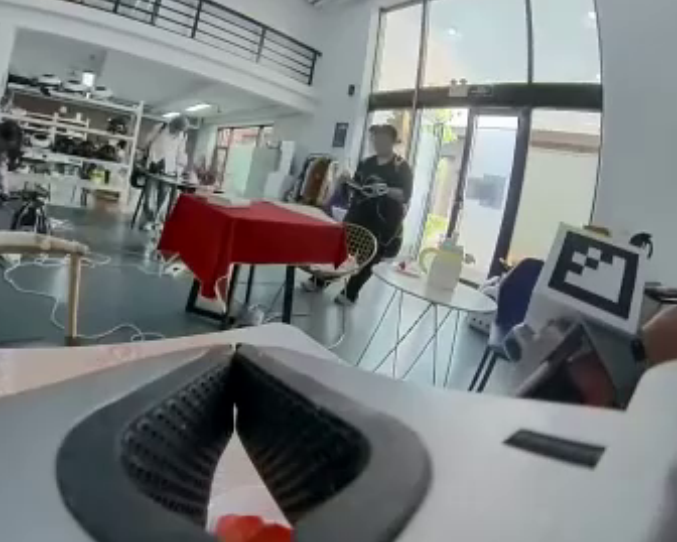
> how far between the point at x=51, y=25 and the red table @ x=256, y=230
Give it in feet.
13.7 feet
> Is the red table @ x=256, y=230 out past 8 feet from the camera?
nope
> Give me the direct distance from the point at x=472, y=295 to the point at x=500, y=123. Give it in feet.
12.0 feet
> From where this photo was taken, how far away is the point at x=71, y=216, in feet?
8.6 feet
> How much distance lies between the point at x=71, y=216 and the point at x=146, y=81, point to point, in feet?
9.2 feet
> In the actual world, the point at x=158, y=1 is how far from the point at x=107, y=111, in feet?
6.3 feet
